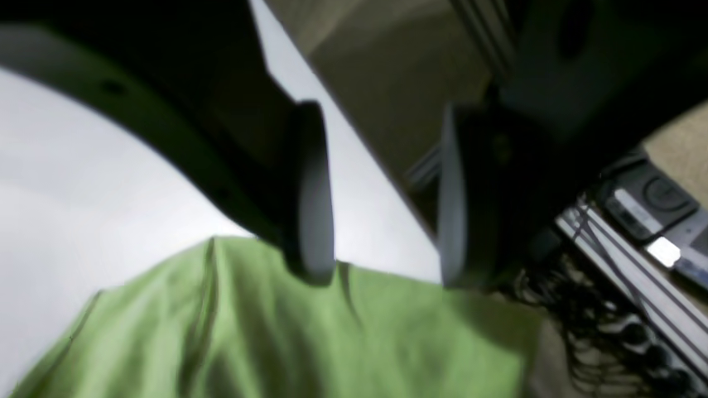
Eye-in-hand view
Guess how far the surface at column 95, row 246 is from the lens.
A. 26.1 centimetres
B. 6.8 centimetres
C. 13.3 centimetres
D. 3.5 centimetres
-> A
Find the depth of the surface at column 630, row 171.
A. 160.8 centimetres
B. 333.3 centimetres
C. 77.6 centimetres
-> C
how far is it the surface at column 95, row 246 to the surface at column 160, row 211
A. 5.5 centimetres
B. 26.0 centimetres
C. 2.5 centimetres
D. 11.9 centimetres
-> A
